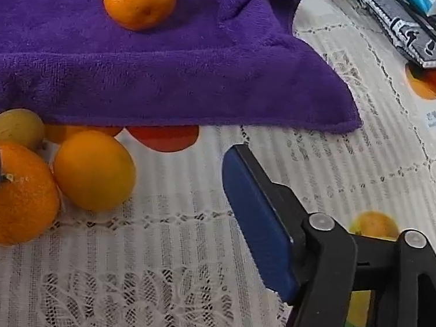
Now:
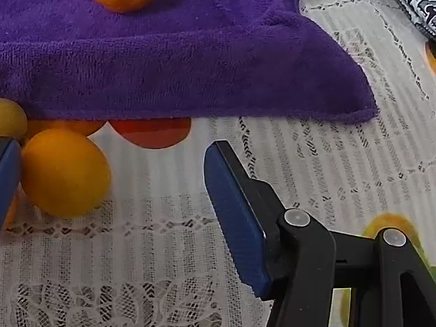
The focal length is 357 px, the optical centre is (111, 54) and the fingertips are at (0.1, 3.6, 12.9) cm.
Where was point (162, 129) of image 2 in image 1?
[174, 135]
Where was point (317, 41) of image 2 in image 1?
[310, 61]
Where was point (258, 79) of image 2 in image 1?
[259, 93]
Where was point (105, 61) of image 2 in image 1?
[130, 73]
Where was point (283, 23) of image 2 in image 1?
[282, 44]
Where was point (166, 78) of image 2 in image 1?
[180, 90]
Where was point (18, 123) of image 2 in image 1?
[35, 128]
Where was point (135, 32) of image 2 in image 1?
[152, 47]
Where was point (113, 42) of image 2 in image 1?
[138, 55]
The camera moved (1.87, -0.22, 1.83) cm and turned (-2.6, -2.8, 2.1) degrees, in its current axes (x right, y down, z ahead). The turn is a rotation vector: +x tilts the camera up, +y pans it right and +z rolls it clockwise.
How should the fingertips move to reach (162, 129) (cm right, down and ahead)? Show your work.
Match in image 1: (174, 135)
Lens distortion: small
Without the rotation = (174, 135) rotated by (2.6, 2.8, -2.1) degrees = (194, 116)
Shift in x = 194 - 162 = 32 px
Pixels from centre = 194 - 111 = 83 px
Depth = (focal length · move right - pixels from centre · move ahead) / shift = (357 · 1.87 - 83 · 1.83) / 32 = (667.59 - 151.89) / 32 = 515.7 / 32 = 16.1 cm
Right of the camera = (x - centre x) · depth / focal length = (162 - 111) · 16.1 / 357 = 2.3 cm
Down from the camera = (y - centre y) · depth / focal length = (129 - 54) · 16.1 / 357 = 3.4 cm
From the fingertips = (right, down, depth) - fingertips = (2.3, 3.4, 16.1) - (0.1, 3.6, 12.9) = (2.2, -0.2, 3.2) cm
Would the fingertips close on that exact spot? no
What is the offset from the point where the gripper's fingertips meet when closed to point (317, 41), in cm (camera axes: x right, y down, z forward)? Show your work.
Match in image 1: (310, 61)
Lens distortion: too large to triangulate
Estimated depth ≈ 13.7 cm
Right of the camera ≈ 9.0 cm
Down from the camera ≈ -0.6 cm
From the fingertips = (right, down, depth) - fingertips = (9.0, -0.6, 13.7) - (0.1, 3.6, 12.9) = (8.9, -4.2, 0.8) cm
Would the fingertips close on that exact spot? no
